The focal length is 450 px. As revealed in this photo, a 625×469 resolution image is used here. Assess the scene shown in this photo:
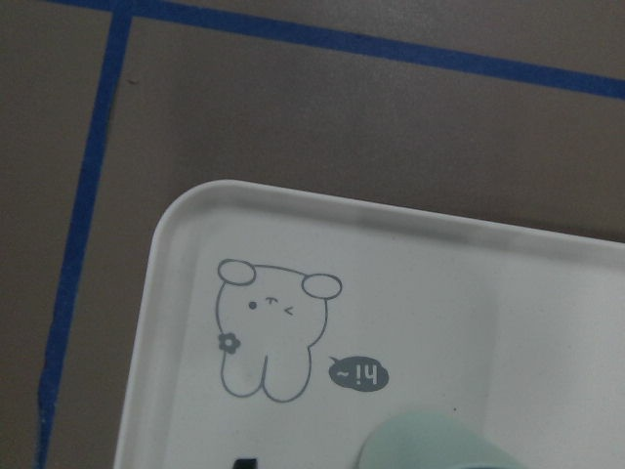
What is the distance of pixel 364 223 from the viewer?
0.22 meters

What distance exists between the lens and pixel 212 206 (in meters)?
0.22

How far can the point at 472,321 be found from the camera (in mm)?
218

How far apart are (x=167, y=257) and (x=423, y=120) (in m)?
0.14

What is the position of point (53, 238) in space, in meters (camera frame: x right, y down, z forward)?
(-0.127, 0.003, 0.220)

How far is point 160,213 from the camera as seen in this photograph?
0.727 ft

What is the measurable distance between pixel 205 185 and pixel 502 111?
0.498ft

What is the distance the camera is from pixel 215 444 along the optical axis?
0.698ft

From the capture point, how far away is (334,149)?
0.736 ft

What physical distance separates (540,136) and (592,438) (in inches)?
5.89

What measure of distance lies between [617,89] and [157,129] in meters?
0.23

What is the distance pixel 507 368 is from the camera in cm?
21.7

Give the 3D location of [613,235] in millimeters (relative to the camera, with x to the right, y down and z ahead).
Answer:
(150, 2, 225)

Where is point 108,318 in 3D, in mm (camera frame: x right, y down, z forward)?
(-99, 41, 218)

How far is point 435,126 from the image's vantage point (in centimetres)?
22.6

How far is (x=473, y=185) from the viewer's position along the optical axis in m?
0.23

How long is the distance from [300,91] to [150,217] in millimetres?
97

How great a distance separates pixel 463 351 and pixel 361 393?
0.174ft
